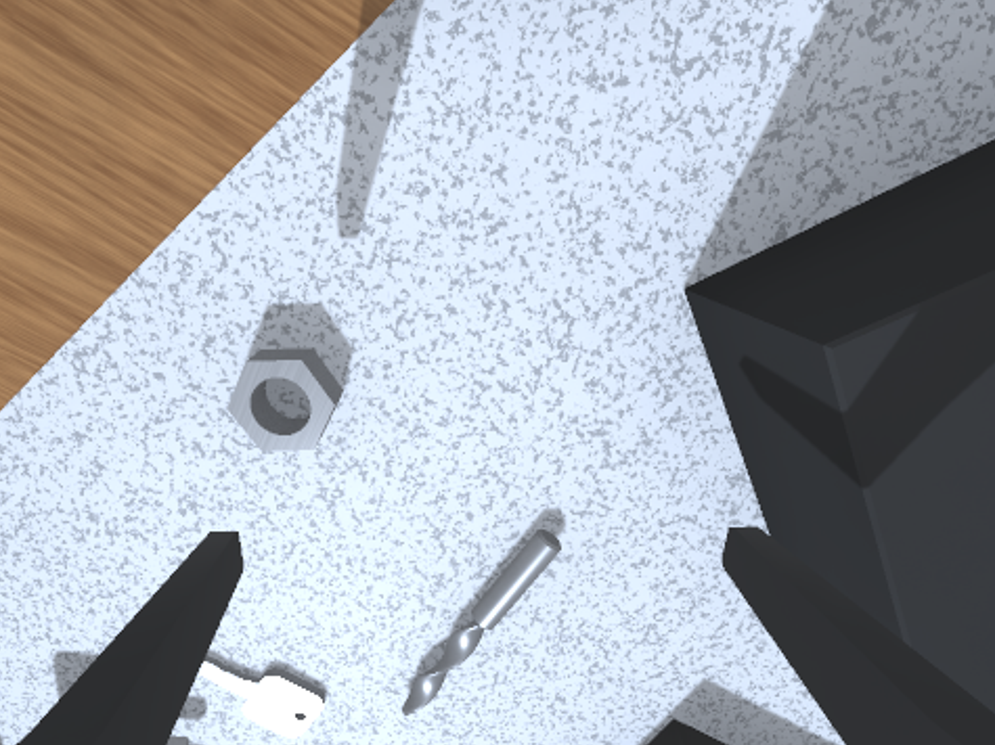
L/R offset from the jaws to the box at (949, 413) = right 8 centimetres
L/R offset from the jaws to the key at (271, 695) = left 7 centimetres
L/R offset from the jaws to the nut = left 6 centimetres
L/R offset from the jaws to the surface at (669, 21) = right 4 centimetres
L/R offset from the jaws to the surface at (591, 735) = right 5 centimetres
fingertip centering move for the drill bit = right 1 centimetre; down 6 centimetres
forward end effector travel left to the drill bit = 5 centimetres
